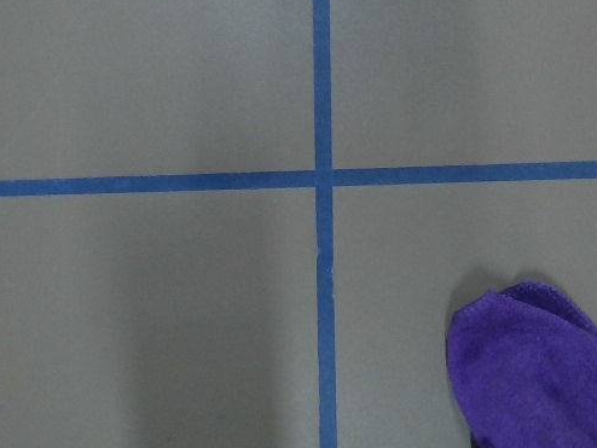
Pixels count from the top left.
Prompt: What is the depth value of the spot at pixel (200, 99)? Report lengths in cm. Round it.
Response: 33 centimetres, roughly.

Prompt: depth of the spot at pixel (148, 23)
Report lengths in cm. Round it.
Response: Estimated at 33 centimetres.

Prompt: Looking at this photo, what's the depth of the spot at pixel (474, 224)? Report lengths in cm. Round it.
Response: Around 32 centimetres.

Prompt: How far is the spot at pixel (579, 331) from where the picture was taken? Report lengths in cm. Round it.
Response: 30 centimetres, roughly.

